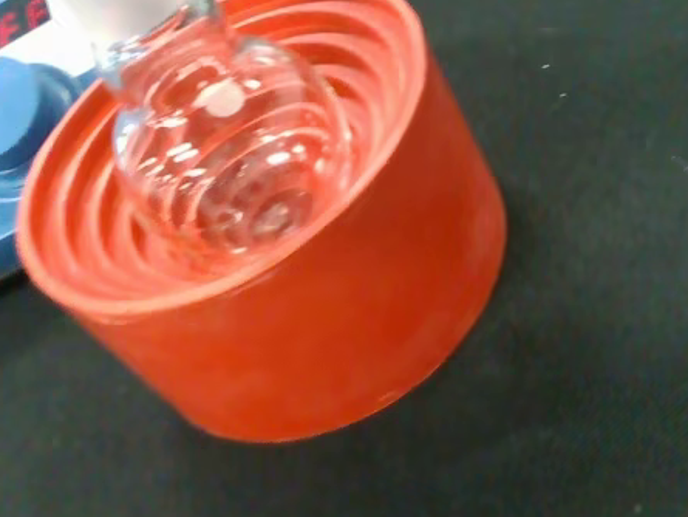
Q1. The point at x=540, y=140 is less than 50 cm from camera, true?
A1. Yes.

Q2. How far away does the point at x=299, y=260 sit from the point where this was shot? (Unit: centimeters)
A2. The point at x=299, y=260 sits about 16 cm away.

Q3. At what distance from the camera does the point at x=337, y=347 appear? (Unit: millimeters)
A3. The depth is 178 mm.

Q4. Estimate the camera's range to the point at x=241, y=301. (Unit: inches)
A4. Close to 6 in.

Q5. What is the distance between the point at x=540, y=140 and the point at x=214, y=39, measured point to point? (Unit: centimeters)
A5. Roughly 8 cm.

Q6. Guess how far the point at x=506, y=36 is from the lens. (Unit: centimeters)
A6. That's 25 cm.

